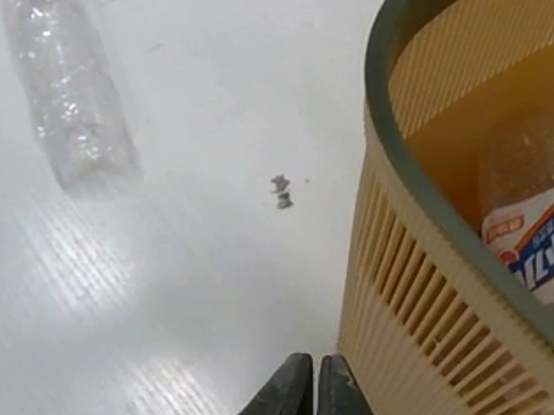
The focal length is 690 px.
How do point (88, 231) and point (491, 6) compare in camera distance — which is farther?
point (88, 231)

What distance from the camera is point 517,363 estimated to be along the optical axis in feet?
0.657

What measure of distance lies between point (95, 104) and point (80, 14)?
9.2cm

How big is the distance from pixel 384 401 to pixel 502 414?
0.480 ft

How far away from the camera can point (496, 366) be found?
0.217 m

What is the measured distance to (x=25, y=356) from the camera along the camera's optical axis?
47.7cm

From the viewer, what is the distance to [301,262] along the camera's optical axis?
517 millimetres

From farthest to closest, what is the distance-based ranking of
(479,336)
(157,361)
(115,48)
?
(115,48) > (157,361) > (479,336)

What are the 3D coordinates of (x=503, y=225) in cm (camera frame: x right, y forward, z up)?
(12.1, 36.1, -1.0)

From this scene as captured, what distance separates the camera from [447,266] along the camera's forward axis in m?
0.206

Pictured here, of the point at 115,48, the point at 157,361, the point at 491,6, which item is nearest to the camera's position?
the point at 491,6

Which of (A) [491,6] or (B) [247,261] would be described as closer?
(A) [491,6]

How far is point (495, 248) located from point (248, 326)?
0.201 meters

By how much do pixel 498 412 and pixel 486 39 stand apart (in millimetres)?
167

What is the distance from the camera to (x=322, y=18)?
634 millimetres

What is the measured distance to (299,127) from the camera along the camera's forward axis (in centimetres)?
57.6

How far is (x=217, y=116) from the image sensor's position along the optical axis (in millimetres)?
578

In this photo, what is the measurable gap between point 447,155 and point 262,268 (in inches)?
7.16

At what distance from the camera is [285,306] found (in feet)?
1.640

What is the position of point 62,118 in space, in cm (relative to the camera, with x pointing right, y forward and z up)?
(-16.7, 56.8, 6.8)

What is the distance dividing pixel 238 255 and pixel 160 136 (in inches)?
4.75

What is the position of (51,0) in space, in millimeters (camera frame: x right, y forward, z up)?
(-184, 606, 168)

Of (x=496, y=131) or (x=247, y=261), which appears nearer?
(x=496, y=131)
